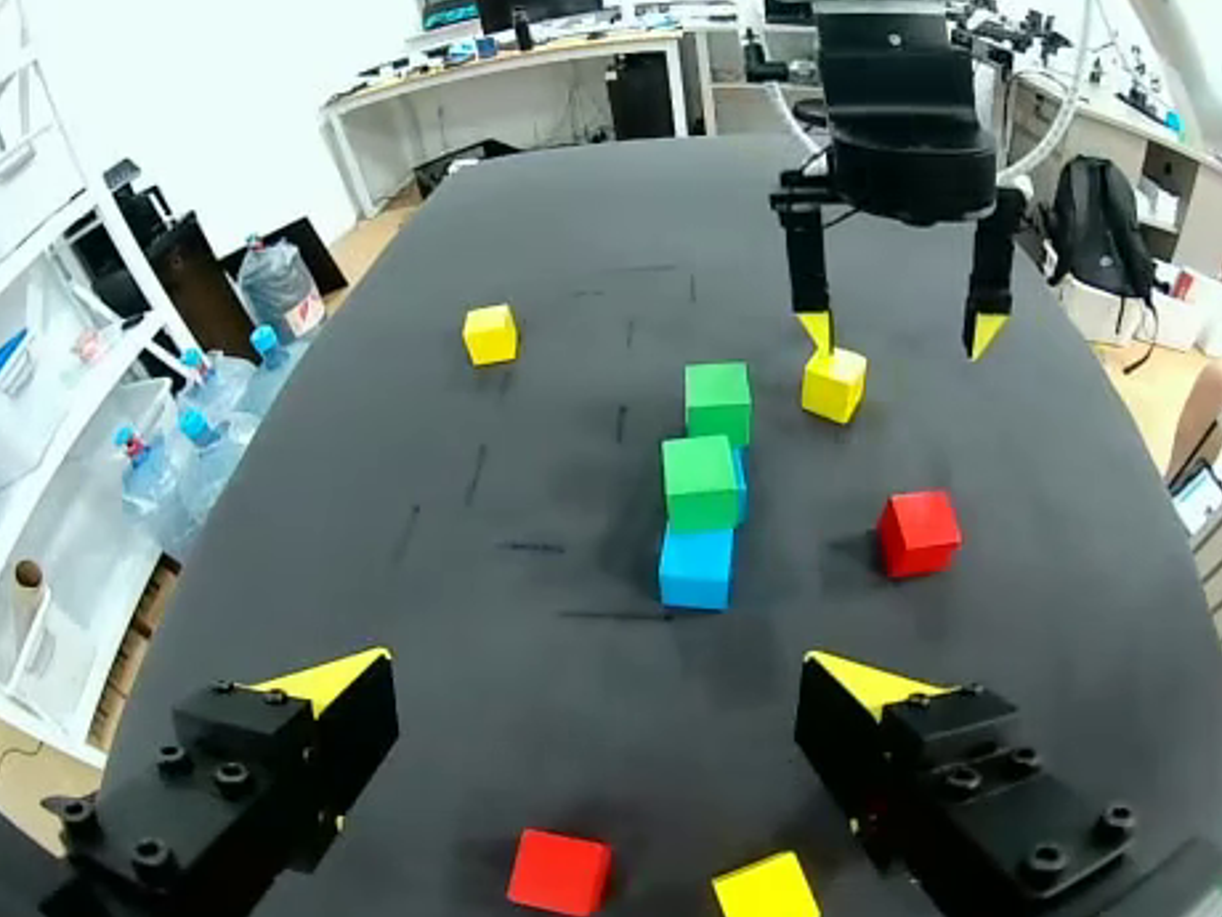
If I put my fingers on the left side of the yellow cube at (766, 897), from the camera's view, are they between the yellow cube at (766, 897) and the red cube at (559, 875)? Yes.
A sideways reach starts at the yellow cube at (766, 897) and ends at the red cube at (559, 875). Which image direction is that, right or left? Left.
